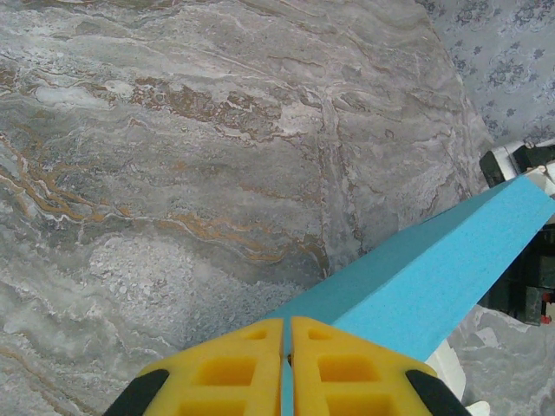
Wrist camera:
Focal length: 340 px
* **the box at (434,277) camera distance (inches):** 5.5
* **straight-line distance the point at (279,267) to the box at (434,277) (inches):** 5.0
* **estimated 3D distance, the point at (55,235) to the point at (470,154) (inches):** 18.4
